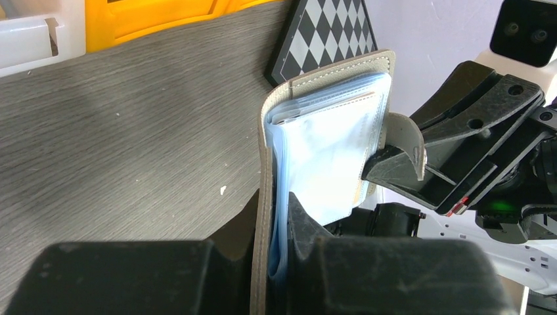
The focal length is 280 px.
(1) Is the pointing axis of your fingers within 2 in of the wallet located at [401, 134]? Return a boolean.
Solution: False
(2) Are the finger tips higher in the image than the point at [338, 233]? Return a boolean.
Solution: True.
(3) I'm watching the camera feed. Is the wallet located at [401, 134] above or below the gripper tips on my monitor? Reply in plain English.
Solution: The wallet located at [401, 134] appears above the gripper tips in the image.
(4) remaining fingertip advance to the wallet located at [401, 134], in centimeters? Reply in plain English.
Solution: The axial distance from the jaws to the wallet located at [401, 134] is 3.2 cm.
